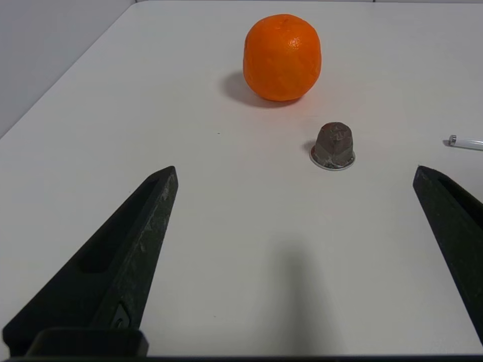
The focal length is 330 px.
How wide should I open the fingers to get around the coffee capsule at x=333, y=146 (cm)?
3.7 centimetres
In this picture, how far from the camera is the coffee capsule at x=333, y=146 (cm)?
27.5 centimetres
